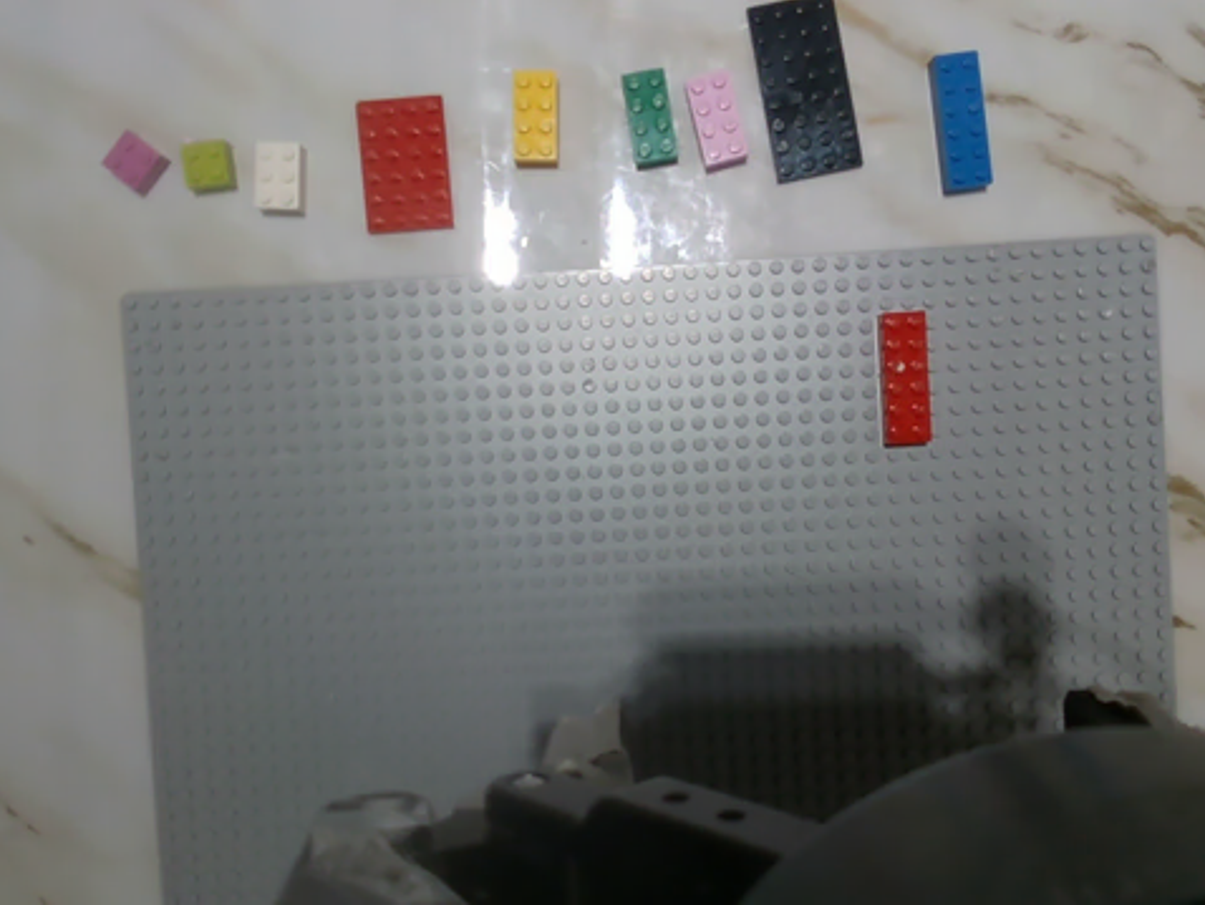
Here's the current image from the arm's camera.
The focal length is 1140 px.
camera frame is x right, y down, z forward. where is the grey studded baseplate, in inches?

[-1.7, 0.6, 16.8]

